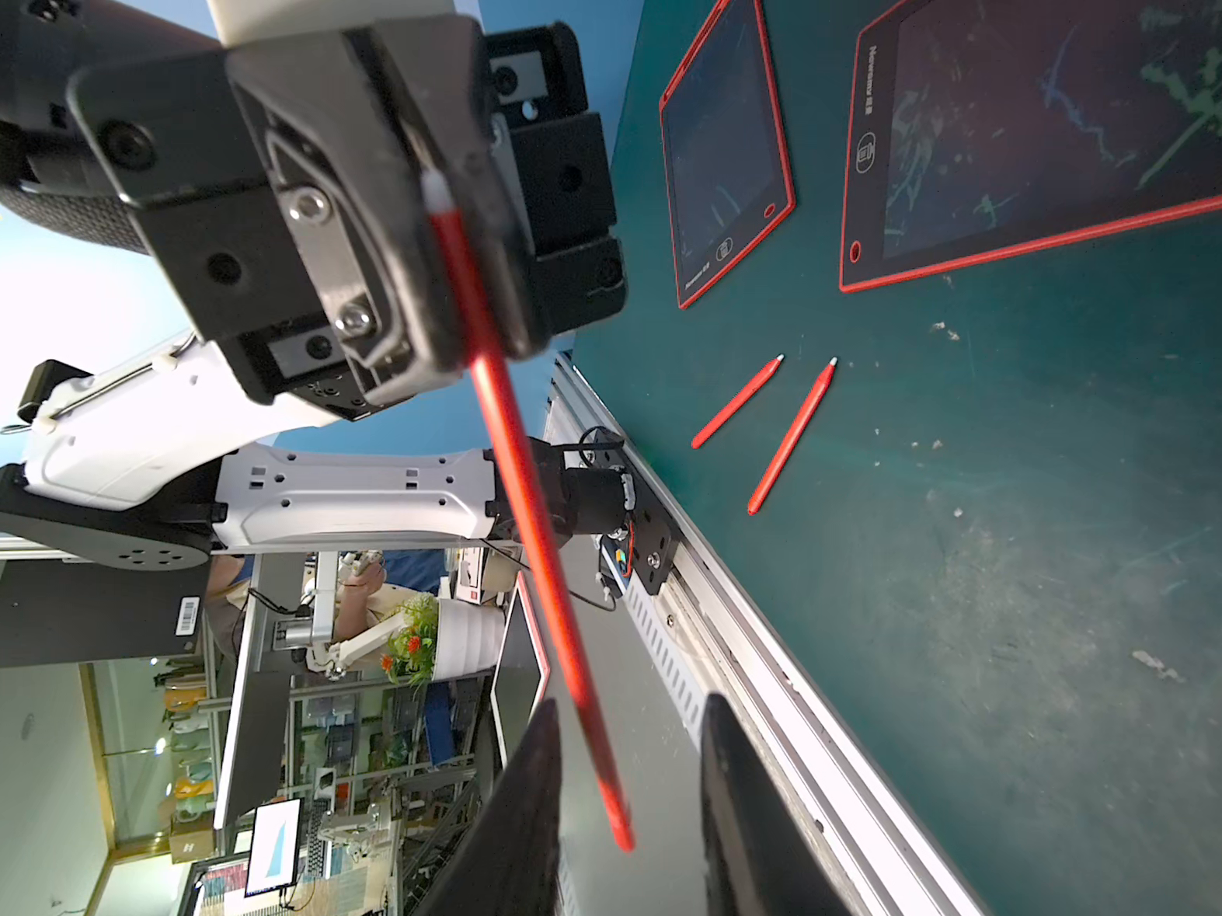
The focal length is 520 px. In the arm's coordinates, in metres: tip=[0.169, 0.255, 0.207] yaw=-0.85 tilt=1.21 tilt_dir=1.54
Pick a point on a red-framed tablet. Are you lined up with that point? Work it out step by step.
Red-framed tablet: at (729, 186)
Spot straight below the gripper: (1144, 665)
Gap right in the picture: about -0.191 m
Gap up in the picture: about 0.306 m
Picture right, in the arm's axes = (cos(yaw), sin(yaw)) = (cos(-0.85), sin(-0.85)) = (0.660, -0.751)
Picture up, in the arm's axes = (-sin(yaw), cos(yaw)) = (0.751, 0.660)
Move = gap right * picture right + gap up * picture up = -0.191 * (0.660, -0.751) + 0.306 * (0.751, 0.660) = (0.104, 0.345) m
Target = tip + move = (0.169, 0.255) + (0.104, 0.345) = (0.273, 0.600) m
Distance to move = sqrt(0.104^2 + 0.345^2) = 0.360 m
Lined up (within 0.02 m)? 0.360 >= 0.02, so no
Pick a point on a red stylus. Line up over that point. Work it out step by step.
Red stylus: at (823, 380)
Spot straight below the gripper: (1144, 665)
Gap right in the picture: about -0.121 m
Gap up in the picture: about 0.135 m
Picture right, in the arm's axes = (cos(yaw), sin(yaw)) = (cos(-0.85), sin(-0.85)) = (0.660, -0.751)
Picture up, in the arm's axes = (-sin(yaw), cos(yaw)) = (0.751, 0.660)
Move = gap right * picture right + gap up * picture up = -0.121 * (0.660, -0.751) + 0.135 * (0.751, 0.660) = (0.022, 0.180) m
Target = tip + move = (0.169, 0.255) + (0.022, 0.180) = (0.191, 0.435) m
Distance to move = sqrt(0.022^2 + 0.180^2) = 0.181 m
Lined up before the move (within 0.02 m)? 0.181 >= 0.02, so no
